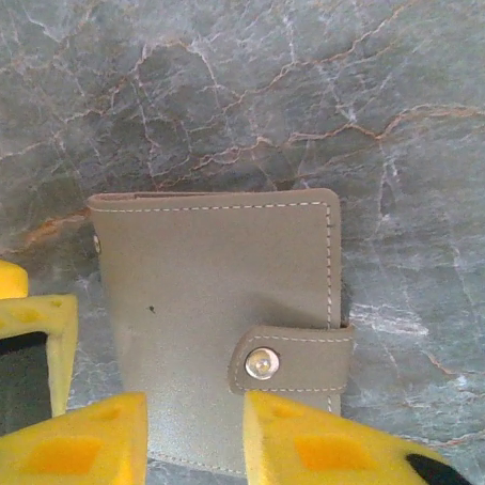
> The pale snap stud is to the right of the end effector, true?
Yep.
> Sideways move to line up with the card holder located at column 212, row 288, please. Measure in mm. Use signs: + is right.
5
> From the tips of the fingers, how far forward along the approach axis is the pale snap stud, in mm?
28
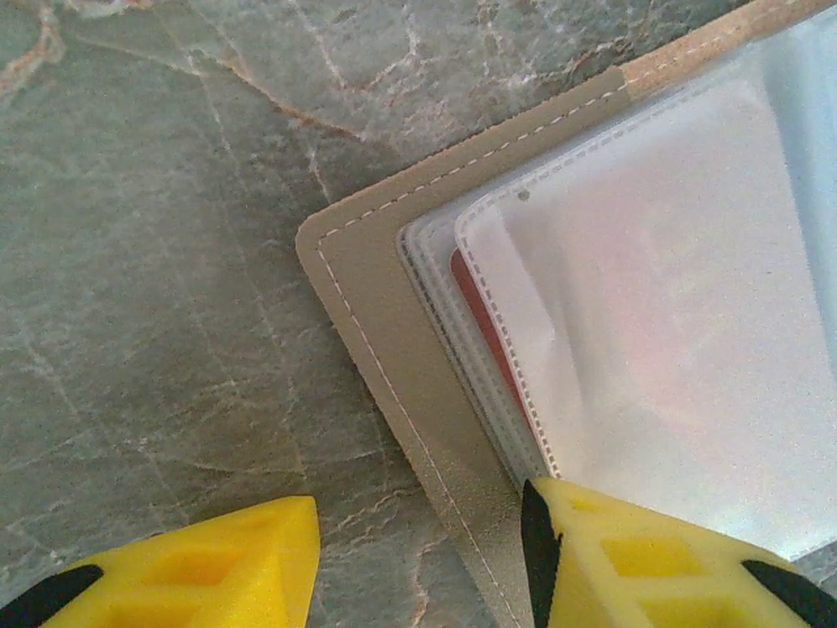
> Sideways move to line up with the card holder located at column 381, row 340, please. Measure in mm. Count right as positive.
-7
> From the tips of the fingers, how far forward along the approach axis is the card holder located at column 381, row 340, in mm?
8
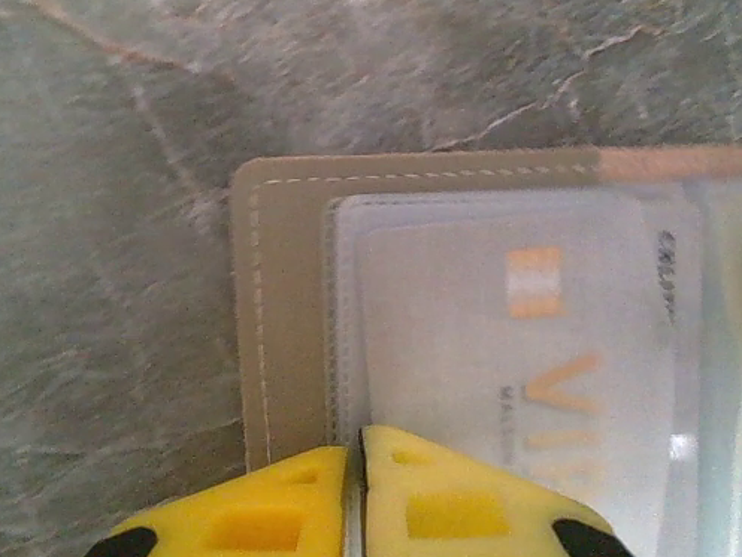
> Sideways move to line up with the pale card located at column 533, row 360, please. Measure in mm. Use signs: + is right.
30
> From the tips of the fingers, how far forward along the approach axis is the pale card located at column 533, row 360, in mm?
10
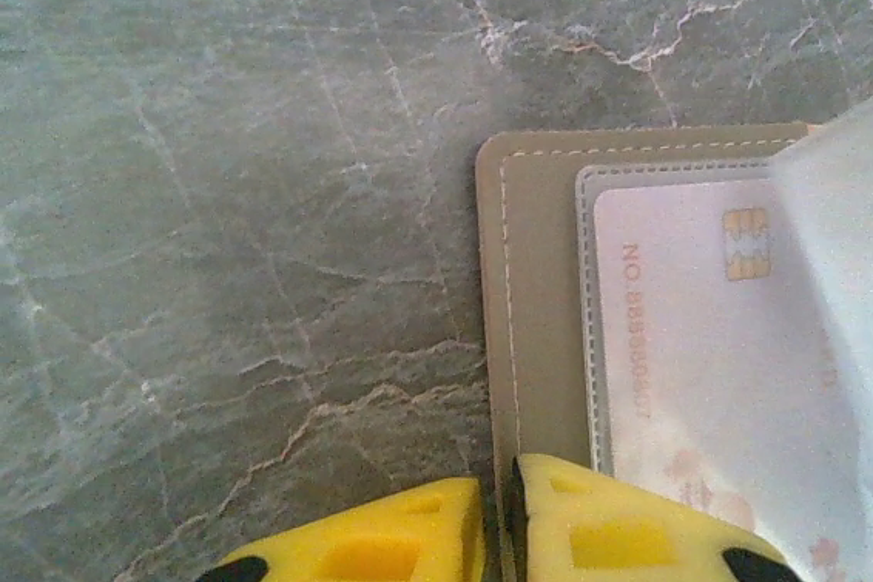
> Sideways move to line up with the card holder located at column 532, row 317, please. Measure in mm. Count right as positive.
6
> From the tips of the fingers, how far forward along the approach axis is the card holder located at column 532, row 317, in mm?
13
